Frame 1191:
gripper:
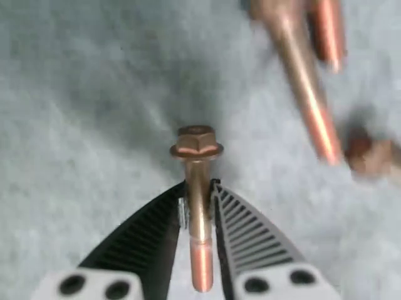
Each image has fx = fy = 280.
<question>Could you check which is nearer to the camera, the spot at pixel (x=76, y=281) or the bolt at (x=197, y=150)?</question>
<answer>spot at pixel (x=76, y=281)</answer>
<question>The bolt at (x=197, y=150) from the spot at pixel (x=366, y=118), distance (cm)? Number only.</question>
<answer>6.9</answer>
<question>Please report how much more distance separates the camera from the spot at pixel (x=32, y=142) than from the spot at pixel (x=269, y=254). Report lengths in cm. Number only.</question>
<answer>3.8</answer>
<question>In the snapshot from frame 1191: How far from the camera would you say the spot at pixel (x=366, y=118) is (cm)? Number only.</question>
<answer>11.4</answer>
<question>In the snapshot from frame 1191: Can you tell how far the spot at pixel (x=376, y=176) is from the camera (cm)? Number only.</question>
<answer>11.5</answer>
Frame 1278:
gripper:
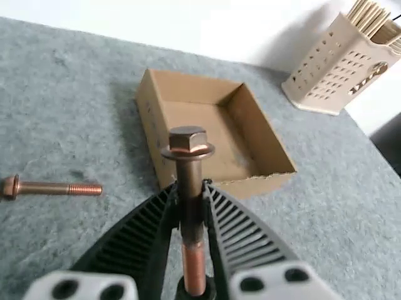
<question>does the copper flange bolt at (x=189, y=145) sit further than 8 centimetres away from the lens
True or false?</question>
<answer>True</answer>
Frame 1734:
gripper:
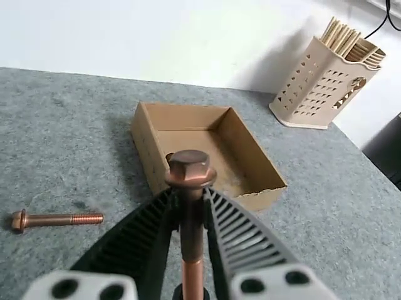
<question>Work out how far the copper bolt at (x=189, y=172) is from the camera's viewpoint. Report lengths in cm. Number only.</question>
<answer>10.8</answer>
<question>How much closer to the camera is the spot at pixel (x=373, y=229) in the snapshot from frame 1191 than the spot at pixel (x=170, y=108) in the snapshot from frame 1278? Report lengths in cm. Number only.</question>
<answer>23.8</answer>
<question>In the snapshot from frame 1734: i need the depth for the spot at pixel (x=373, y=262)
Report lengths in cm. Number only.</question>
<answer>38.3</answer>
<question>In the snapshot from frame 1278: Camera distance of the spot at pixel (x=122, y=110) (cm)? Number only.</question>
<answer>33.8</answer>
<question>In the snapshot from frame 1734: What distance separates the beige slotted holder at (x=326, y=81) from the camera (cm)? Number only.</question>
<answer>50.9</answer>
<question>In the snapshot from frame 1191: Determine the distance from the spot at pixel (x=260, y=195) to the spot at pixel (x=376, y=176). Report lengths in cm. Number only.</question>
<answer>4.8</answer>
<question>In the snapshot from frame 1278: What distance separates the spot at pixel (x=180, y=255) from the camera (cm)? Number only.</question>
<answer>25.9</answer>
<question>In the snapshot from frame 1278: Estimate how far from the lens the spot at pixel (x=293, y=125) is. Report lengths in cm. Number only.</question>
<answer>49.2</answer>
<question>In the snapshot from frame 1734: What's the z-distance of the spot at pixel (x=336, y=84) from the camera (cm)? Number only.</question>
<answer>52.2</answer>
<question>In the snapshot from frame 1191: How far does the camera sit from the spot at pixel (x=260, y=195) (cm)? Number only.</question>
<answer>13.2</answer>
